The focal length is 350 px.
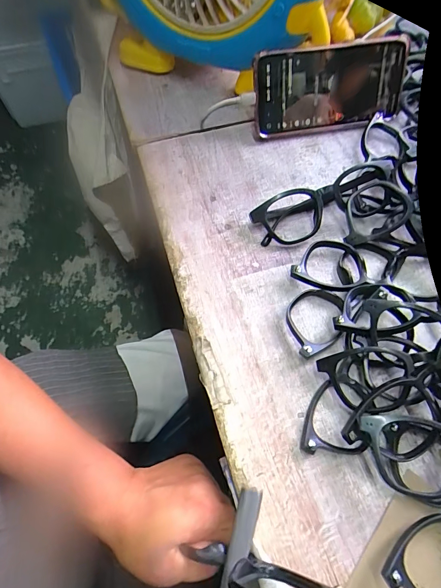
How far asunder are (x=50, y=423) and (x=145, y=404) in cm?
19.9

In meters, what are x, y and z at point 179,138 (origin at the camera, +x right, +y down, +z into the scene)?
(-0.046, -0.174, 0.392)

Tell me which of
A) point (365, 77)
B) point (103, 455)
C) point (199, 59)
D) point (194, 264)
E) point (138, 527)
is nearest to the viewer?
point (138, 527)

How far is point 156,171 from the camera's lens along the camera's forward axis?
370 millimetres

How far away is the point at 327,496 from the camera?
24.1 cm

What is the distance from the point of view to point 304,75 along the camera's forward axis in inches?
14.35

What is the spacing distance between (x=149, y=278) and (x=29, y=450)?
36.33 inches

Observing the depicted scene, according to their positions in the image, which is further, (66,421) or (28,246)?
(28,246)

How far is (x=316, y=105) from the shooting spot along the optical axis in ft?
1.254

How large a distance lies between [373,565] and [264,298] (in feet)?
0.645

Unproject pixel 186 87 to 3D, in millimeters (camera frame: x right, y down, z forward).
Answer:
(-42, -259, 440)

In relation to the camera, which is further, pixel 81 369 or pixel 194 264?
pixel 81 369

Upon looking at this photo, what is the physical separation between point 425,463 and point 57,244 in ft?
4.135

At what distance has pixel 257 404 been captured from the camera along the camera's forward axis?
0.876 ft

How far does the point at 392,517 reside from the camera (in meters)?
0.235

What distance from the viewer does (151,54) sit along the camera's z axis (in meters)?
0.427

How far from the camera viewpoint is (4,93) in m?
1.357

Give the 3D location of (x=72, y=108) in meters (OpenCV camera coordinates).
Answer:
(-0.377, -0.473, 0.900)

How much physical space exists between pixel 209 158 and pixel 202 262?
13.1 centimetres

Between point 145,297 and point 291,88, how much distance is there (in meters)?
0.847

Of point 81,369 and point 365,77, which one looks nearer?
point 365,77

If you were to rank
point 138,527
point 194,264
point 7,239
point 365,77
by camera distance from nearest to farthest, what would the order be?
point 138,527 → point 194,264 → point 365,77 → point 7,239

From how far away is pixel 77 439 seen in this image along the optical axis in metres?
0.273
